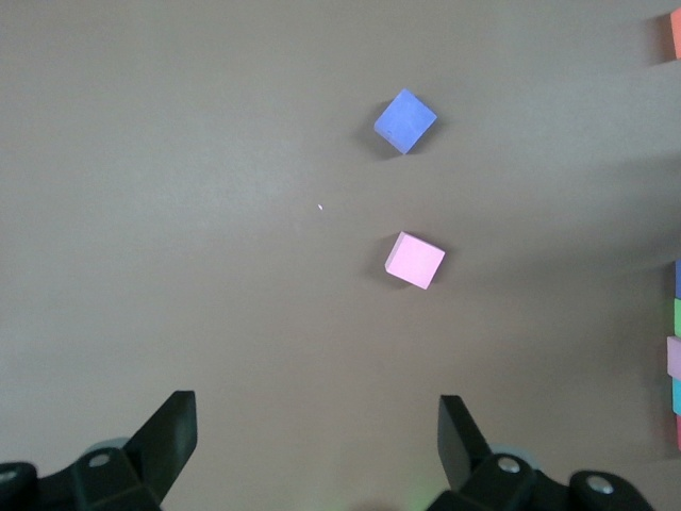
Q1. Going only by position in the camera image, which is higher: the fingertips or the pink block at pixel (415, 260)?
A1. the pink block at pixel (415, 260)

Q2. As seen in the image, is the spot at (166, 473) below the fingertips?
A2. yes

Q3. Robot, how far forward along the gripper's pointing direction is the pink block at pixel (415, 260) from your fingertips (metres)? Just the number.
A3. 0.421

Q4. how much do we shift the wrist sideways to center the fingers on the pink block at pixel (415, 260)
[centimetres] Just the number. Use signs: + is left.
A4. -11.0

